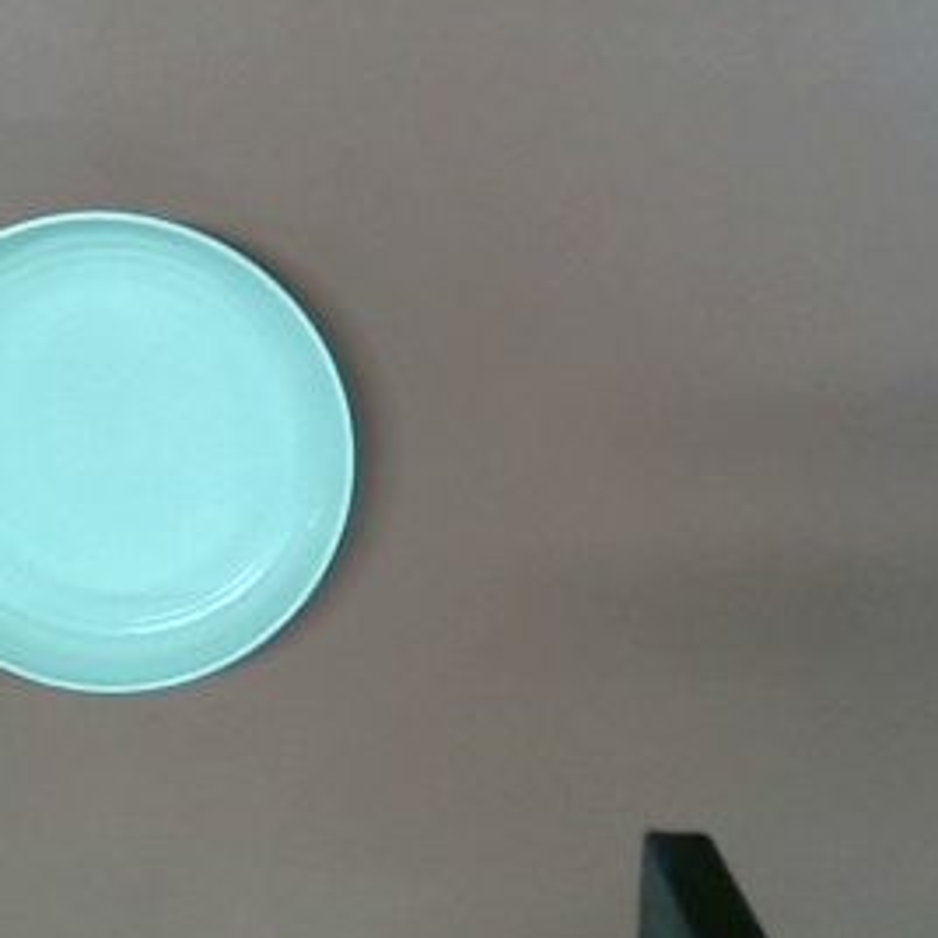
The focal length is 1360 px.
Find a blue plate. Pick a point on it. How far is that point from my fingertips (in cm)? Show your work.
Where the fingertips would meet: at (255, 862), depth ≈ 16.4 cm
Blue plate: at (106, 418), depth ≈ 55.9 cm
Ahead = object depth - fingertip depth = 55.9 - 16.4 = 39.5 cm
Right of the fingertips ≈ -8.7 cm
Down from the fingertips ≈ -4.0 cm
Distance = √(ahead² + right² + down²) = √(39.5² + (-8.7)² + (-4.0)²) = 40.6 cm
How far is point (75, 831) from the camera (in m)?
0.60
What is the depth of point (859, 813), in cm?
59.5
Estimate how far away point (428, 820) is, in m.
0.60
